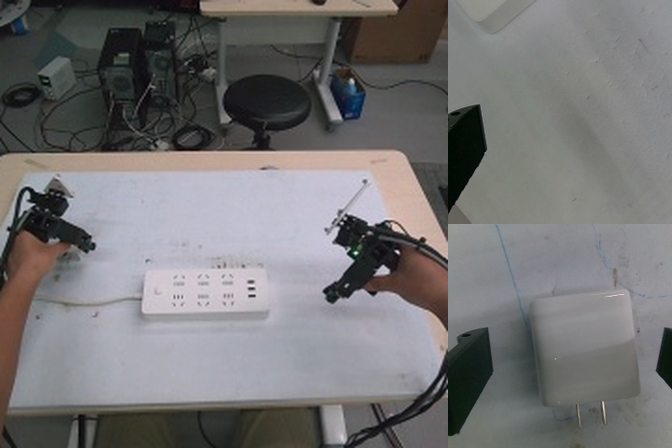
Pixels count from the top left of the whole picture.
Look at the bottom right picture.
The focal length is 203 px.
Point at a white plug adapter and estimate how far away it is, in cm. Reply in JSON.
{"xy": [585, 346], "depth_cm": 9.1}
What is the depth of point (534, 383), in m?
0.117
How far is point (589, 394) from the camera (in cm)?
9.1
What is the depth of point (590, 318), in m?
0.091
